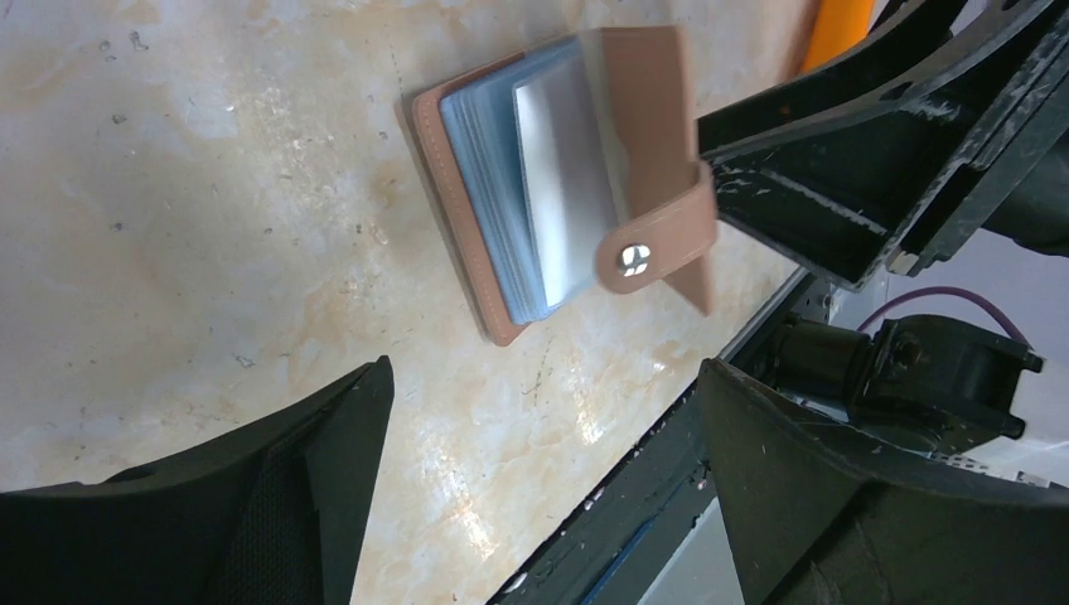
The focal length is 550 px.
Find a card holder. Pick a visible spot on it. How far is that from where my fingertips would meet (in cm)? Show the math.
Where the fingertips would meet: at (543, 373), depth ≈ 14.9 cm
Card holder: at (654, 233), depth ≈ 15.8 cm
Forward = object depth - fingertip depth = 15.8 - 14.9 = 0.9 cm
Right of the fingertips ≈ 3.2 cm
Down from the fingertips ≈ -3.9 cm
Total distance = √(forward² + right² + down²) = √(0.9² + 3.2² + (-3.9)²) = 5.1 cm
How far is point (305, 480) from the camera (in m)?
0.10
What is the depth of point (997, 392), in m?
0.33
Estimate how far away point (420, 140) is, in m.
0.19
